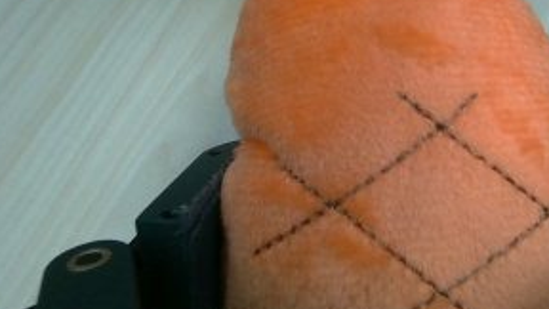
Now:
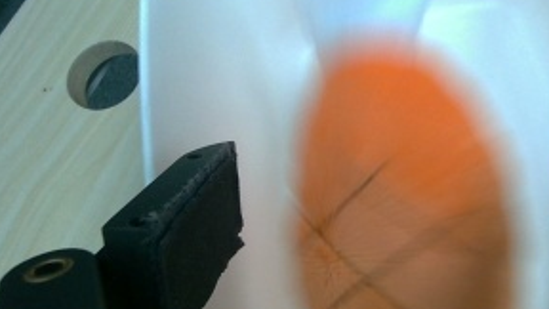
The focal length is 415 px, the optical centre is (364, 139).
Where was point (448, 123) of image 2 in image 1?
out of view
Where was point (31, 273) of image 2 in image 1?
on the gripper
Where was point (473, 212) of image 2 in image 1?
out of view
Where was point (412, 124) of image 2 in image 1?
out of view
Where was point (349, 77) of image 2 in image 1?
out of view
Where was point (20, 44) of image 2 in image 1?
out of view
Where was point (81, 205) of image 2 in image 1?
out of view
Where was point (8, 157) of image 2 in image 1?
out of view
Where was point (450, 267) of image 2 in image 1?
out of view
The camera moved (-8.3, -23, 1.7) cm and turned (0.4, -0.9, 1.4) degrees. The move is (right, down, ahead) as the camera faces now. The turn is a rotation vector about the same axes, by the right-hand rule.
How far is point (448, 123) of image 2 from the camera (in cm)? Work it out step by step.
Same point in image 1: out of view, so can't triangulate
Depth: about 25.2 cm
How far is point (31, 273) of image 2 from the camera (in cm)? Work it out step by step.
Same point in image 1: it moves with the camera, so can't triangulate
Depth: about 6.1 cm
